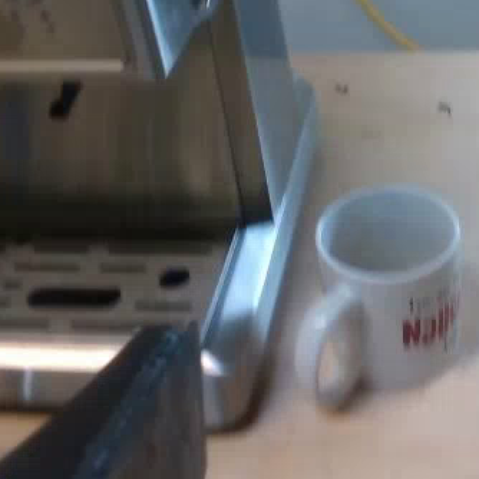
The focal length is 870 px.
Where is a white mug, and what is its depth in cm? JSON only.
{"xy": [385, 281], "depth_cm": 46.3}
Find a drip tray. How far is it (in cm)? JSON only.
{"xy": [52, 296], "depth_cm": 52.5}
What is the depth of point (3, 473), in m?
0.082
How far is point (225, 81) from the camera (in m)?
0.509
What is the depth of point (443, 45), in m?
1.596
